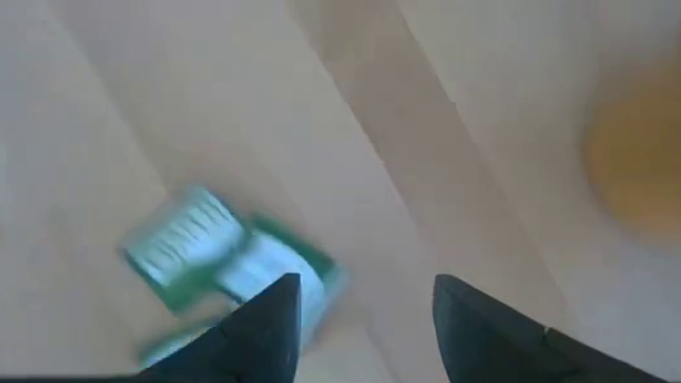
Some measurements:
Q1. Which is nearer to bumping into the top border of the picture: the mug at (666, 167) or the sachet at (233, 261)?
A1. the mug

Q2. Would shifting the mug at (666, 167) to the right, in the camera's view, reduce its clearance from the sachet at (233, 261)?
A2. no

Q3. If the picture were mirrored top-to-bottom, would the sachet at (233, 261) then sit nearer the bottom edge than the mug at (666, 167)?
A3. no

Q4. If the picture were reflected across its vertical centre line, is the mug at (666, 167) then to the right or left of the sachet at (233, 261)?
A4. left

